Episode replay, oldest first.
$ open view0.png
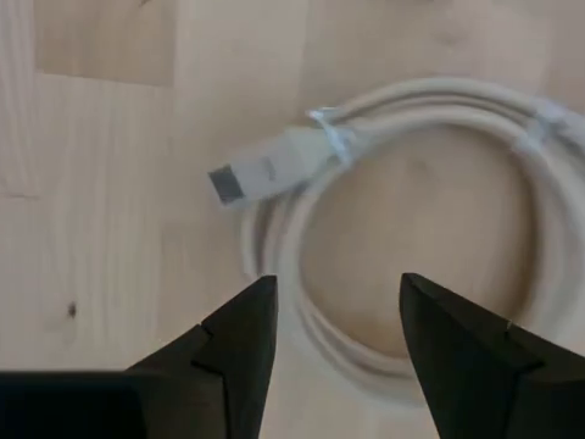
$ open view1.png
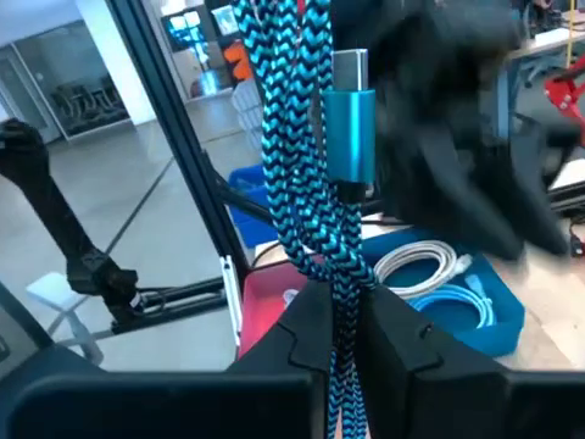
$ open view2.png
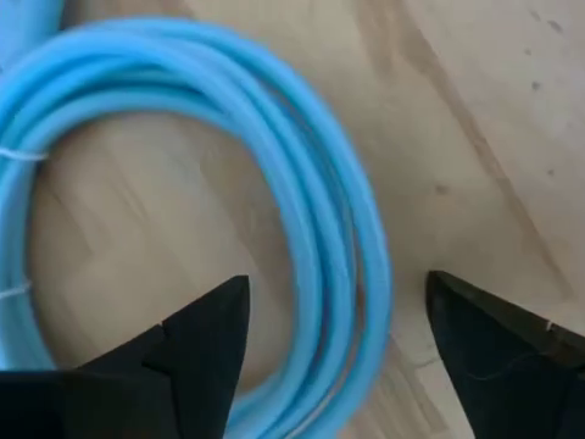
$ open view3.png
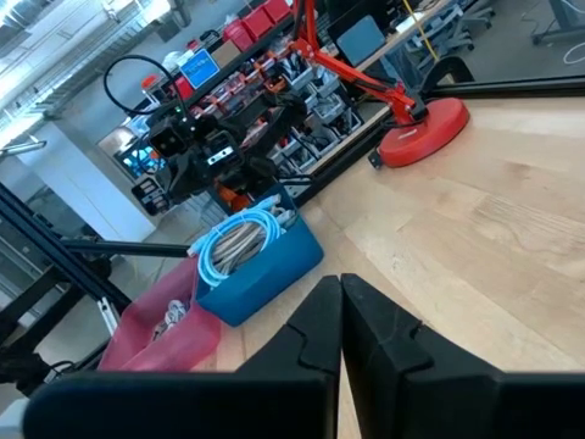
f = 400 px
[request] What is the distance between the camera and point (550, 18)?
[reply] 119.8 inches.
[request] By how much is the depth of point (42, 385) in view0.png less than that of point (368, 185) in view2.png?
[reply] 2.0 inches.
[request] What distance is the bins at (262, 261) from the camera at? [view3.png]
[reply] 20.3 inches.
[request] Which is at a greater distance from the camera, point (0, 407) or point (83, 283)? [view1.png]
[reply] Point (0, 407).
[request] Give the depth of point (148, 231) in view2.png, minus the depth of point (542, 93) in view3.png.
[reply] -15.0 inches.
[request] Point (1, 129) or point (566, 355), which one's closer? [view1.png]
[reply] Point (566, 355).
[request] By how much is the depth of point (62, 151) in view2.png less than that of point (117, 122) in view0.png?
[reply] 1.2 inches.
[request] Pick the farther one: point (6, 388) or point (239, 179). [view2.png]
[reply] Point (239, 179).
